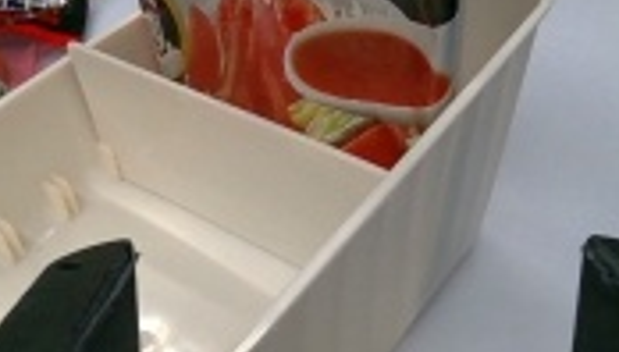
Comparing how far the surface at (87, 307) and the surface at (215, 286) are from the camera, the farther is the surface at (215, 286).
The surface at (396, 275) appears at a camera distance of 18.7 cm.
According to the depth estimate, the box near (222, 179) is 24.5 cm from the camera.
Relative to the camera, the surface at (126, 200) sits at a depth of 27.6 cm.
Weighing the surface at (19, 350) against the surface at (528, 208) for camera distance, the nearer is the surface at (19, 350).
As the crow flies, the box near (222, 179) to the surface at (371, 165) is 6.3 cm.
